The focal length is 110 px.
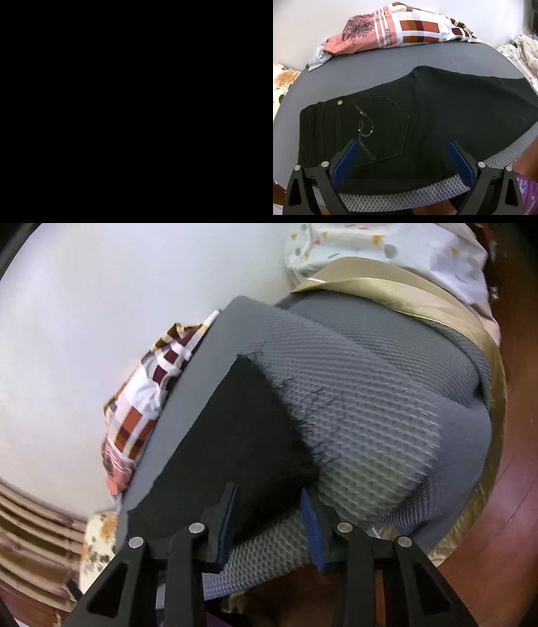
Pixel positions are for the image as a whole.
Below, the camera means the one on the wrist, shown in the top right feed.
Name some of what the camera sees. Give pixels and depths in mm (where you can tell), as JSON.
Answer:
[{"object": "sequinned back pocket", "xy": [382, 125], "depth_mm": 176}, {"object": "grey mesh mattress", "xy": [373, 72]}]

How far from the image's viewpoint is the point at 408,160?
147 mm

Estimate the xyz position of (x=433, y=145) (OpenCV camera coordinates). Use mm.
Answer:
(43, 57, 159)

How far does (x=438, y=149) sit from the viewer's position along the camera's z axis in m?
0.15

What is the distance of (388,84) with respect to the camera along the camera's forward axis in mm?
241

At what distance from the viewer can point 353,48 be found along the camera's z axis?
37.9 cm

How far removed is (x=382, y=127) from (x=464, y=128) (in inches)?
5.42

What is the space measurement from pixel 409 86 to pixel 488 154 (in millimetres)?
204

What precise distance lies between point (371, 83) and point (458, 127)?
0.23 m

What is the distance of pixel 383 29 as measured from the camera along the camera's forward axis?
34.8 cm

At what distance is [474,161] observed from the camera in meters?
0.07

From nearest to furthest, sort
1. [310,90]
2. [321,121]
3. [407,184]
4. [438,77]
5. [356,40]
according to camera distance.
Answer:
[407,184] < [321,121] < [438,77] < [310,90] < [356,40]

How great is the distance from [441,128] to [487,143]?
94mm

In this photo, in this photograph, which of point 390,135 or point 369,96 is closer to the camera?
point 390,135

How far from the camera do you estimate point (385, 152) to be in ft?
0.50

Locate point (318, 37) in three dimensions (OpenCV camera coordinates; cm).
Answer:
(-48.4, -39.8, 39.5)

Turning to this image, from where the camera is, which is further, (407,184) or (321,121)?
(321,121)

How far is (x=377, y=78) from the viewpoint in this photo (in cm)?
28.9
